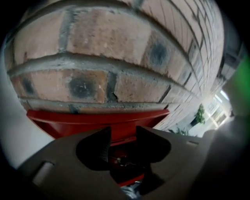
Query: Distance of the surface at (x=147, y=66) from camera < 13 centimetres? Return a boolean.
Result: True
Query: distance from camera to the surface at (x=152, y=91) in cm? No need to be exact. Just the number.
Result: 11
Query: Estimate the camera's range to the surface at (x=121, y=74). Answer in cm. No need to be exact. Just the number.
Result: 7
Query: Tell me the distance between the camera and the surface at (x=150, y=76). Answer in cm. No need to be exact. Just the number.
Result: 8
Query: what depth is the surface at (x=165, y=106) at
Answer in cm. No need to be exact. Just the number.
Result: 18
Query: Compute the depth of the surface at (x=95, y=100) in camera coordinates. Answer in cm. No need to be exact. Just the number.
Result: 8
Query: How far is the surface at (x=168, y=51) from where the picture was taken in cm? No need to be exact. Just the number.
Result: 6
